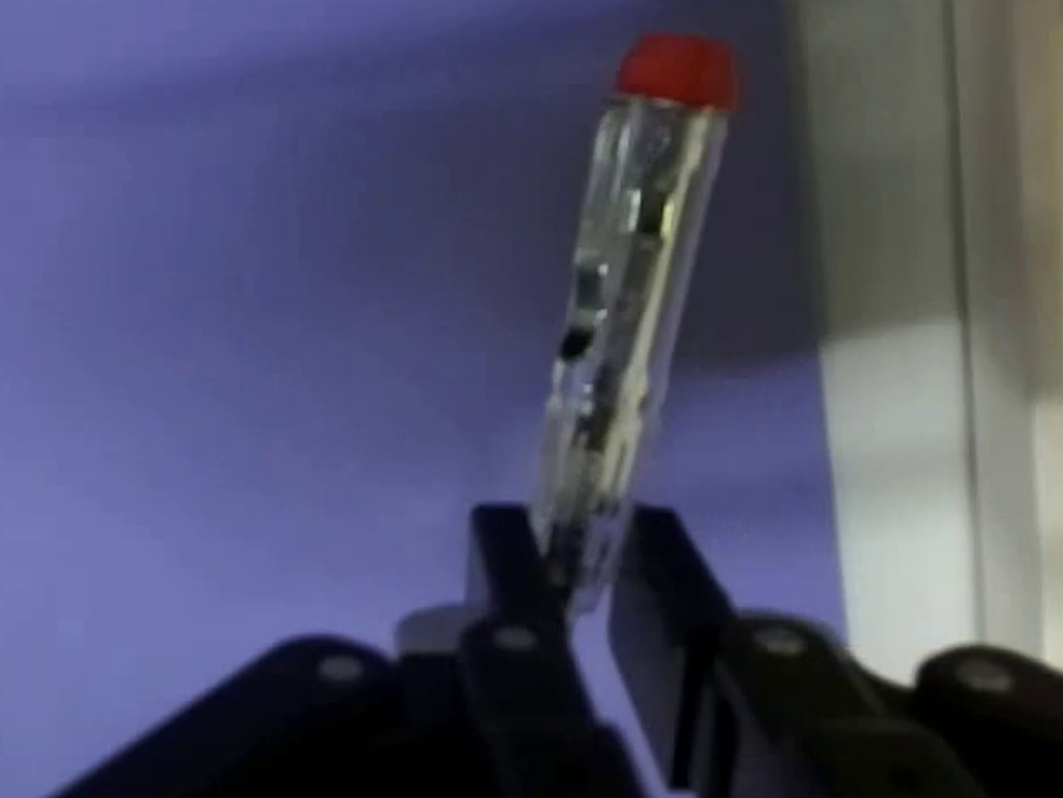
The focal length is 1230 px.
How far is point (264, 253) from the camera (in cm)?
22.9
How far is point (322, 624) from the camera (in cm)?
24.8
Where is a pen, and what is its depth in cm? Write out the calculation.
Location: (621, 321)
Opposite edges: (567, 312), (676, 338)
Size in the image = √((676 − 567)² + (338 − 312)²) = 112 px
Physical size ≈ 1.5 cm
Depth = focal length × physical size / size in the image = 1230 × 1.5 / 112 = 16.5 cm
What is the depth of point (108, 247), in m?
0.23
